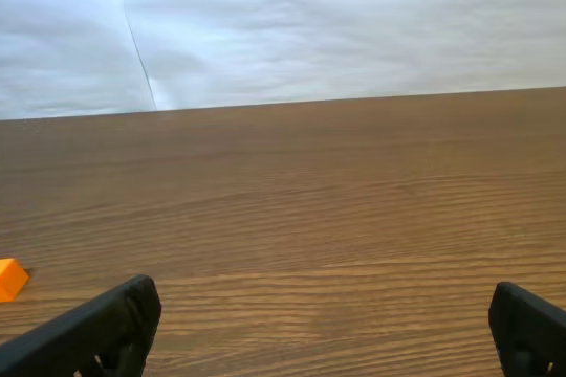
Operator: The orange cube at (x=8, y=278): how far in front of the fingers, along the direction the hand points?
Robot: about 14.6 centimeters
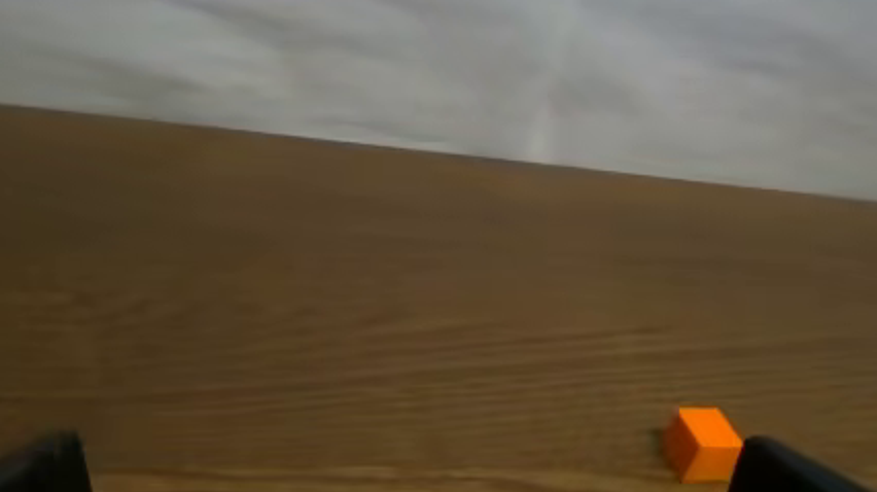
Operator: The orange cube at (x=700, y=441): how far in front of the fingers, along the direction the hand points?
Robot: about 19.3 centimeters
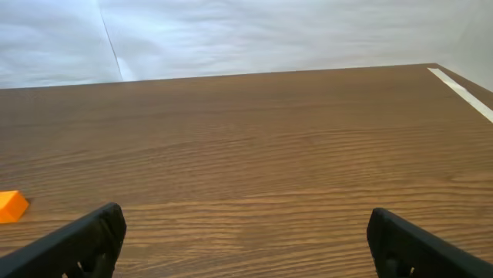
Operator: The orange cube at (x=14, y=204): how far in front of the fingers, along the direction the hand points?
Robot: about 14.6 centimeters
